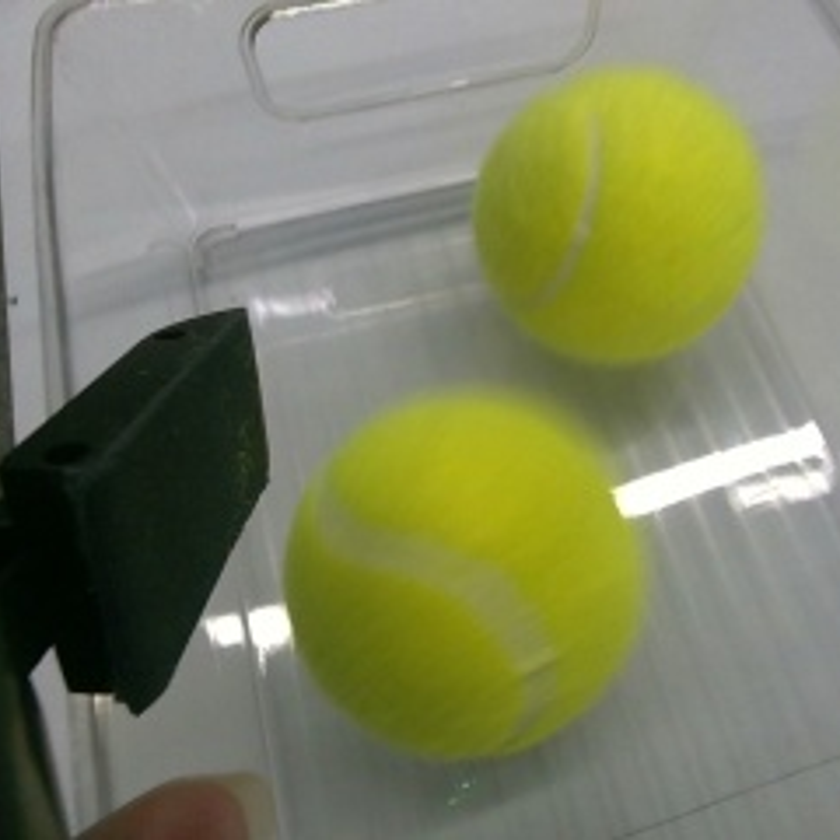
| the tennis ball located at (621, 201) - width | 6 centimetres |
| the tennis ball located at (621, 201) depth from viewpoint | 15 centimetres |
